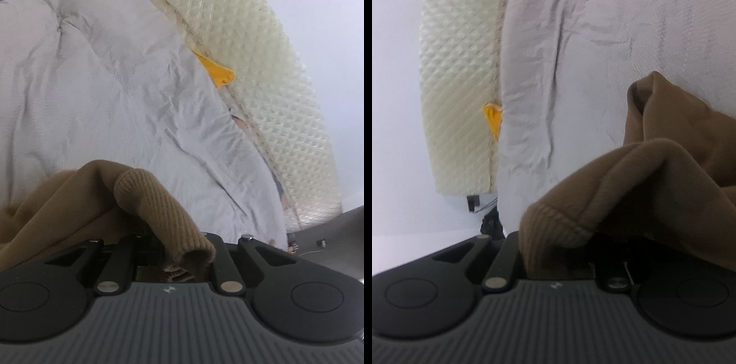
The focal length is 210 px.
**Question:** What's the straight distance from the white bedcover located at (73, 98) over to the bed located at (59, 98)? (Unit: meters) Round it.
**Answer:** Somewhere around 0.03m.

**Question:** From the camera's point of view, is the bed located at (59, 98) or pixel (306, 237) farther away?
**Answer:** I think pixel (306, 237).

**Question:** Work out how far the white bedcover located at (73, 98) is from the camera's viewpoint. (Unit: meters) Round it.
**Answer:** 0.36m or so.

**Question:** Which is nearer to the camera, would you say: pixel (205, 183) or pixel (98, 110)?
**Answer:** Pixel (98, 110), I think.

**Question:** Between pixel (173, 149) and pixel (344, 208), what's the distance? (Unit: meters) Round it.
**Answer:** Roughly 1.47m.

